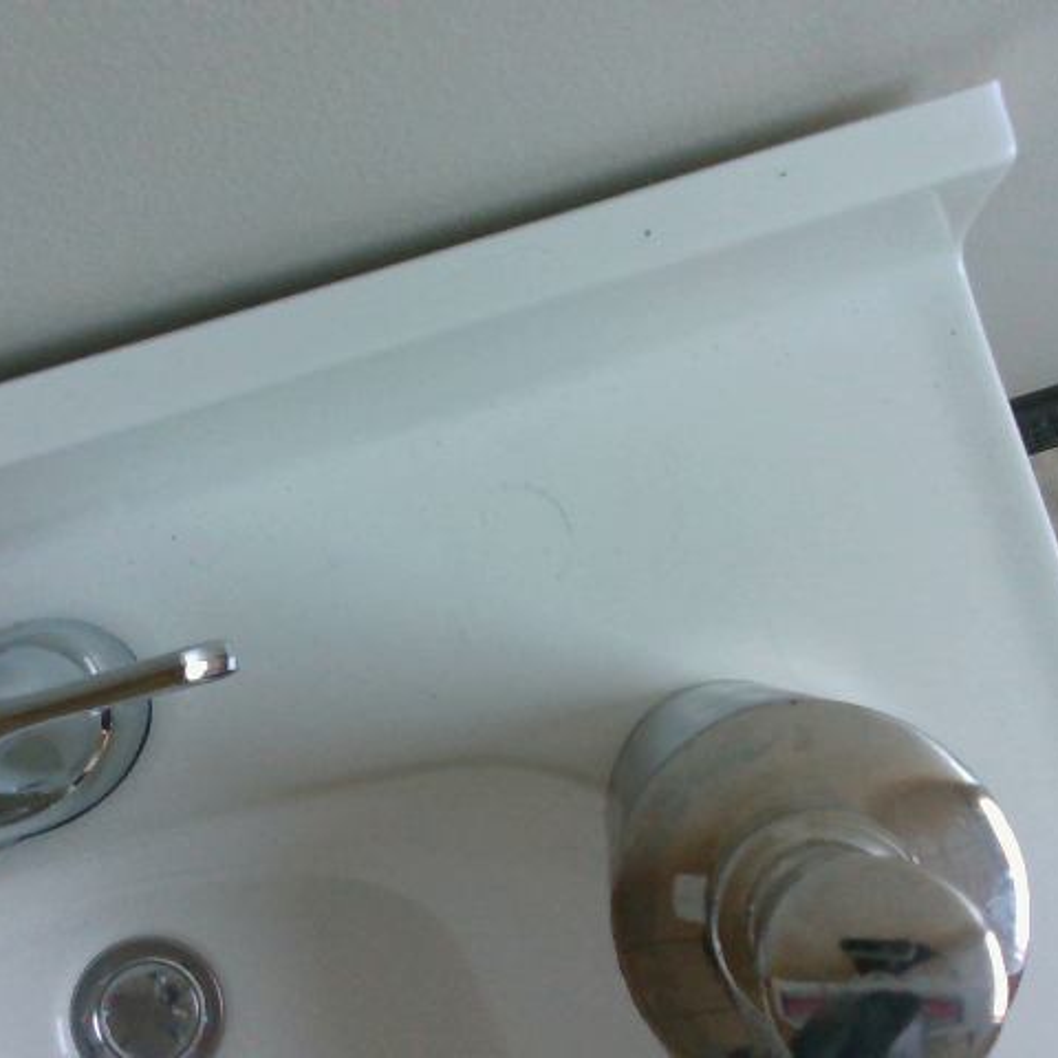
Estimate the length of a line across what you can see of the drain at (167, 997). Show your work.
Real size ≈ 3.6 cm
Opposite edges: (73, 997), (219, 997)
Apparent size = 219 - 73 = 146 px
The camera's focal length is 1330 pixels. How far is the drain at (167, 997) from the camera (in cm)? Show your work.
Depth = focal length * real size / apparent size = 1330 * 3.6 / 146 = 32.8 cm
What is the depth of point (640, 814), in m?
0.199
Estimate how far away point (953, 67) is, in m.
0.296
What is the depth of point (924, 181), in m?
0.287
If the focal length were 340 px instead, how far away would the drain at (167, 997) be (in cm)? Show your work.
Depth = focal length * real size / apparent size = 340 * 3.6 / 146 = 8.4 cm
